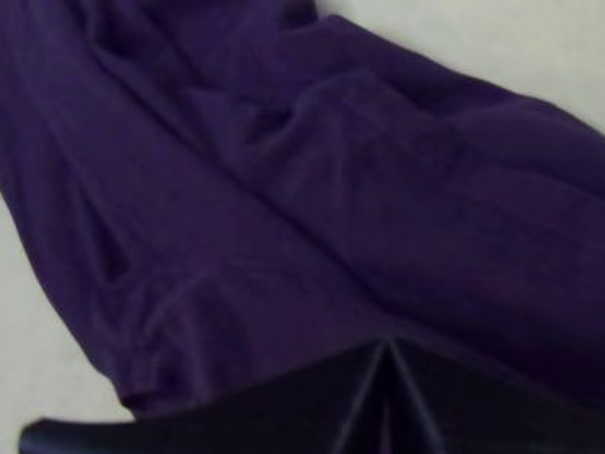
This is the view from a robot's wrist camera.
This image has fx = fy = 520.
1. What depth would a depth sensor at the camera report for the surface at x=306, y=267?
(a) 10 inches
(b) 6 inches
b
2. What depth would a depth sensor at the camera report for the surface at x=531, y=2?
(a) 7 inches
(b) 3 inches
a
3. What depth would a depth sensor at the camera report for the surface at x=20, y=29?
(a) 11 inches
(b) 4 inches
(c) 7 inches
a
